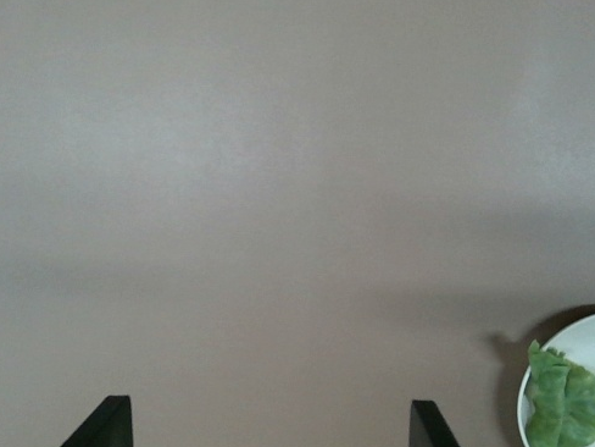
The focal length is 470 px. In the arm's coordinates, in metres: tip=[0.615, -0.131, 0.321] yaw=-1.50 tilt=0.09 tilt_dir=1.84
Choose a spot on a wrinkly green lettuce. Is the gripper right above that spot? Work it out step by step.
Wrinkly green lettuce: at (572, 417)
Where the gripper would land: (320, 271)
Gap right in the picture ≈ 0.252 m
Gap up in the picture ≈ -0.150 m
Picture right, in the arm's axes = (cos(yaw), sin(yaw)) = (cos(-1.50), sin(-1.50)) = (0.071, -0.997)
Picture up, in the arm's axes = (-sin(yaw), cos(yaw)) = (0.997, 0.071)
Move = gap right × picture right + gap up × picture up = 0.252 × (0.071, -0.997) + (-0.150) × (0.997, 0.071) = (-0.132, -0.262) m
New position = tip + move = (0.615, -0.131) + (-0.132, -0.262) = (0.483, -0.393) m
Distance to move = √((-0.132)² + (-0.262)²) = 0.293 m
Lined up (within 0.02 m)? 0.293 ≥ 0.02, so no
